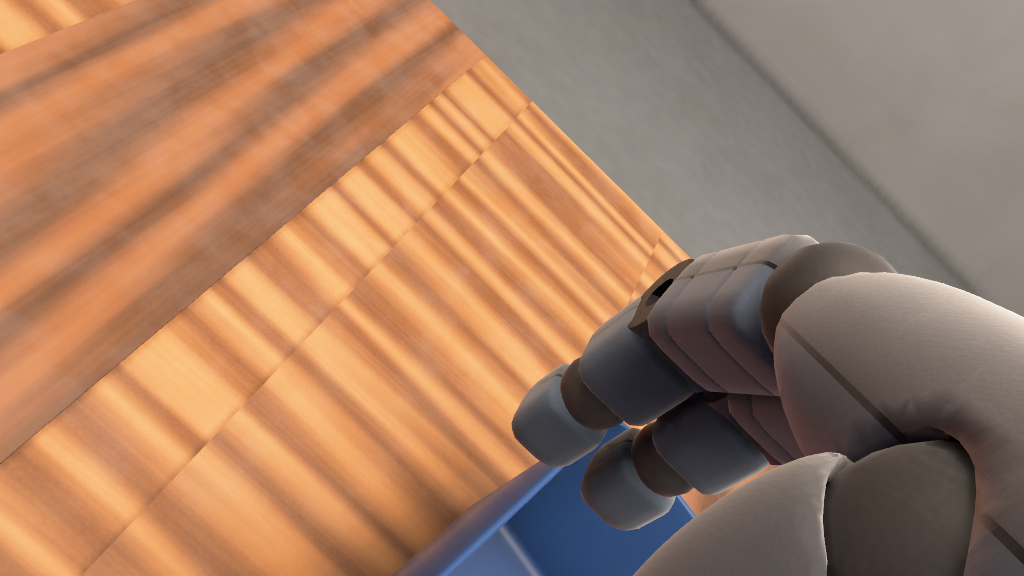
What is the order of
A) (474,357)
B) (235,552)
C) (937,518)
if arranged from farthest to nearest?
1. (474,357)
2. (235,552)
3. (937,518)

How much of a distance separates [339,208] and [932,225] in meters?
2.347

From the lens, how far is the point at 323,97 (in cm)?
69.0

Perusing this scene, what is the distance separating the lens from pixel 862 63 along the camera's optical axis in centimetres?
242.4

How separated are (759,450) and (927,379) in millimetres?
85

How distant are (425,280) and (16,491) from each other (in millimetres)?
304

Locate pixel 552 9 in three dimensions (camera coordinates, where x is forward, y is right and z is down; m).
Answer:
(1.941, 0.086, -0.592)

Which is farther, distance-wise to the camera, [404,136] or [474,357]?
[404,136]

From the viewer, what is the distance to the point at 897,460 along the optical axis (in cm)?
7.1

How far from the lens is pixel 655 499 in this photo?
17.4 centimetres

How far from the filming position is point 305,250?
60.0 centimetres

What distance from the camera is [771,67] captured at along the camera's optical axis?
2515 millimetres

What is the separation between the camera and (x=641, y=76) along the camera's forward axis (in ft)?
6.686

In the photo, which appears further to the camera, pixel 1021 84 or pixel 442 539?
pixel 1021 84

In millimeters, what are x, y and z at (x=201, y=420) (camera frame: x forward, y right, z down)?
(489, -166, 71)

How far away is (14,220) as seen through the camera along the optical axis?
0.482 metres

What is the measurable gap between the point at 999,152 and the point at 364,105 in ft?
7.277

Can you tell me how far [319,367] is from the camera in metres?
0.554

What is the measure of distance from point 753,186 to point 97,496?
185.2 cm

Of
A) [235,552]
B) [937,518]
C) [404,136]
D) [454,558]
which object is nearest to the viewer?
[937,518]

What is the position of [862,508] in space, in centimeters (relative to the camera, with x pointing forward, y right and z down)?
(6.9, 2.6, 1.7)

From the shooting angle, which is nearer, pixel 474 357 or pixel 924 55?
pixel 474 357

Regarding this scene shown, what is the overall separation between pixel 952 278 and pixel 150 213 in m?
2.537
